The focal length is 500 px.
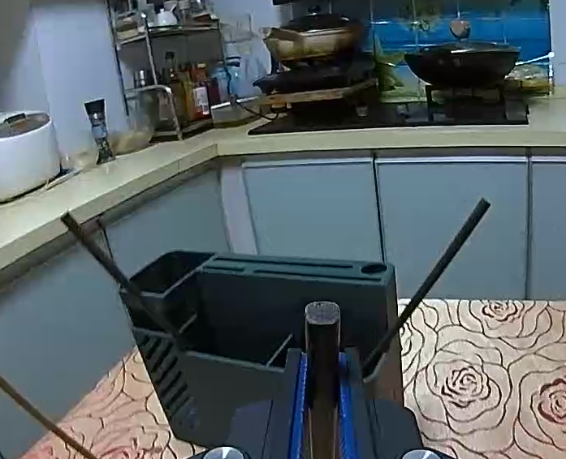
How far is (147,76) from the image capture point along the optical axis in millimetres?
1525

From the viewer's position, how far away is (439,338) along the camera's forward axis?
52.5 centimetres

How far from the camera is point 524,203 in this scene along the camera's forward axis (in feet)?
3.41

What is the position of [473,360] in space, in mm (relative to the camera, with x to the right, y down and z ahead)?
(195, 135, 475)

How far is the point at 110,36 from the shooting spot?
1.47 meters

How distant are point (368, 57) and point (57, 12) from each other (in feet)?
3.19

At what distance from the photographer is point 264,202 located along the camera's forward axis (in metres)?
1.35

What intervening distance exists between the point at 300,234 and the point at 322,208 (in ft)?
0.36

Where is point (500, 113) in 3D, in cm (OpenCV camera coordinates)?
(54.4, -29.7, 115.6)

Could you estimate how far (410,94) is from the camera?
5.181 feet

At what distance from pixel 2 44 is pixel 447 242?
55.09 inches

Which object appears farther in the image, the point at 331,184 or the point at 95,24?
the point at 95,24

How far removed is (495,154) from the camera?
3.394 feet

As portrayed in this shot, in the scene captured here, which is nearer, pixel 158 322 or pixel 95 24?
pixel 158 322

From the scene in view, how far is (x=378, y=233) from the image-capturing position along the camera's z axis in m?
1.24

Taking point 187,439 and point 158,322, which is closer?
point 158,322

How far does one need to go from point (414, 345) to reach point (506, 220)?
0.68 meters

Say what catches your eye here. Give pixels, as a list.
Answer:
- black chopstick (322, 441)
